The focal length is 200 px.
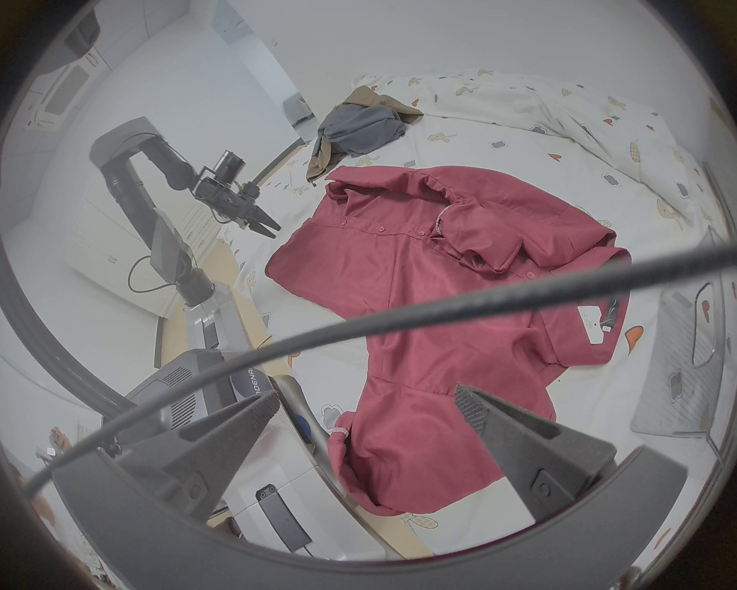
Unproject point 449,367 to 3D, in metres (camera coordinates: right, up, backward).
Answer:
(0.086, -0.075, -0.193)

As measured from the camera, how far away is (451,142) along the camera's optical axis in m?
0.443

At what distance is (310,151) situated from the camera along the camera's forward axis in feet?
2.919

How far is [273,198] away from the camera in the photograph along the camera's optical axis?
0.762 meters

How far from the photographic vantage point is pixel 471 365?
0.607 ft

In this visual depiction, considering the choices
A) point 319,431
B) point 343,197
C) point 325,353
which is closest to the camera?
point 325,353

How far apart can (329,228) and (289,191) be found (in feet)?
1.390

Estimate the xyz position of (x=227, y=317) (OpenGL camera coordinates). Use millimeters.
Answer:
(-323, -52, -404)

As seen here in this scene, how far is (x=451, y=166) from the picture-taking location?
0.980 ft

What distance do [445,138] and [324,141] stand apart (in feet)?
1.340

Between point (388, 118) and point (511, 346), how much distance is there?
72.4cm

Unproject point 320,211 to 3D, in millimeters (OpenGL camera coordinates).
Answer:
(-127, 226, -510)

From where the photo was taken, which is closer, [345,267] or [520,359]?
[520,359]

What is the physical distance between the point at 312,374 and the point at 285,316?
0.148m

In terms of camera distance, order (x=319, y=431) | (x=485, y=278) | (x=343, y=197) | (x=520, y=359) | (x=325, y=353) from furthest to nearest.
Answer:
(x=343, y=197) > (x=319, y=431) > (x=325, y=353) > (x=485, y=278) > (x=520, y=359)

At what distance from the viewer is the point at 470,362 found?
0.185 metres

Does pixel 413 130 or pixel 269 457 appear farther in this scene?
pixel 413 130

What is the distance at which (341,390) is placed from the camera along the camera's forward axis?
0.277 meters

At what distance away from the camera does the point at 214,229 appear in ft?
6.932

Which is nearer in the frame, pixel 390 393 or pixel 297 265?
pixel 390 393

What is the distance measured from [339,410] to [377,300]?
0.172m

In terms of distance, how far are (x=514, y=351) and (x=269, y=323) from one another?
17.52 inches

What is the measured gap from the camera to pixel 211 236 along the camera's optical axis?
2104 millimetres
